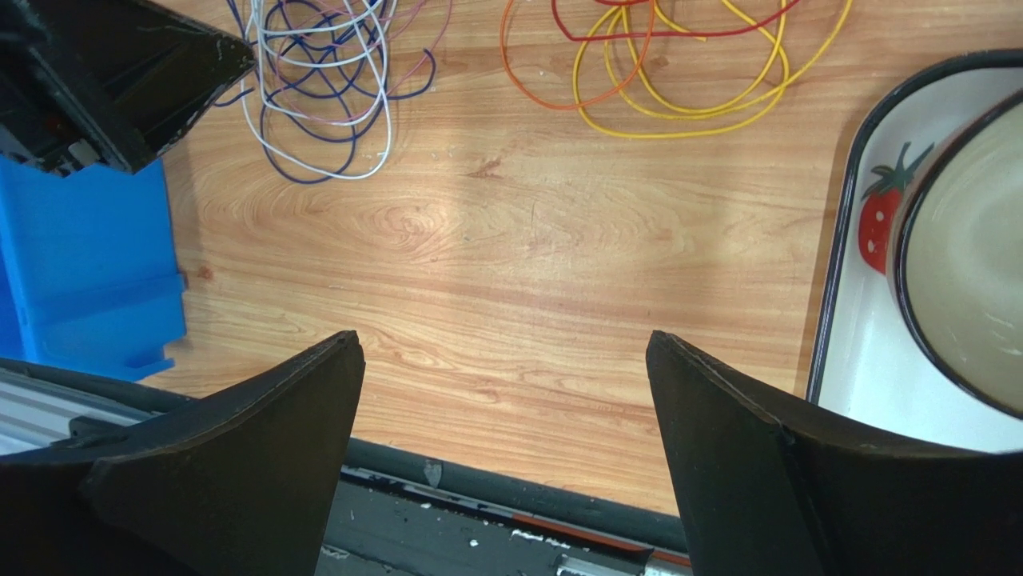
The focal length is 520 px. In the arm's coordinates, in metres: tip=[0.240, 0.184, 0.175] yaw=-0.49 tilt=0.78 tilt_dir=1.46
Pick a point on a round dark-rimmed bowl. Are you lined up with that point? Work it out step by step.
Round dark-rimmed bowl: at (957, 225)
Going straight down, the gripper lands at: (605, 270)
Error right in the picture ~ 0.156 m
Error up in the picture ~ 0.029 m
Picture right, in the arm's axes = (cos(yaw), sin(yaw)) = (cos(-0.49), sin(-0.49)) = (0.882, -0.471)
Picture up, in the arm's axes = (-sin(yaw), cos(yaw)) = (0.471, 0.882)
Move = error right * picture right + error up * picture up = 0.156 * (0.882, -0.471) + 0.029 * (0.471, 0.882) = (0.151, -0.048) m
Target = tip + move = (0.240, 0.184) + (0.151, -0.048) = (0.391, 0.136) m
Length of the move = sqrt(0.151**2 + (-0.048)**2) = 0.158 m
Lined up (within 0.02 m)? 0.158 >= 0.02, so no
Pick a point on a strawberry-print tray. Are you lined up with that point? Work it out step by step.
Strawberry-print tray: at (879, 382)
Going straight down, the gripper lands at: (605, 270)
Error right in the picture ~ 0.139 m
Error up in the picture ~ -0.050 m
Picture right, in the arm's axes = (cos(yaw), sin(yaw)) = (cos(-0.49), sin(-0.49)) = (0.882, -0.471)
Picture up, in the arm's axes = (-sin(yaw), cos(yaw)) = (0.471, 0.882)
Move = error right * picture right + error up * picture up = 0.139 * (0.882, -0.471) + (-0.050) * (0.471, 0.882) = (0.099, -0.110) m
Target = tip + move = (0.240, 0.184) + (0.099, -0.110) = (0.339, 0.074) m
Length of the move = sqrt(0.099**2 + (-0.110)**2) = 0.148 m
Lined up (within 0.02 m)? 0.148 >= 0.02, so no
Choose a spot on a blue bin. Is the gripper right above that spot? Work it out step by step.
Blue bin: at (90, 281)
Going straight down, the gripper lands at: (605, 270)
Error right in the picture ~ -0.349 m
Error up in the picture ~ -0.011 m
Picture right, in the arm's axes = (cos(yaw), sin(yaw)) = (cos(-0.49), sin(-0.49)) = (0.882, -0.471)
Picture up, in the arm's axes = (-sin(yaw), cos(yaw)) = (0.471, 0.882)
Move = error right * picture right + error up * picture up = -0.349 * (0.882, -0.471) + (-0.011) * (0.471, 0.882) = (-0.313, 0.155) m
Target = tip + move = (0.240, 0.184) + (-0.313, 0.155) = (-0.073, 0.339) m
Length of the move = sqrt((-0.313)**2 + 0.155**2) = 0.349 m
Lined up (within 0.02 m)? 0.349 >= 0.02, so no
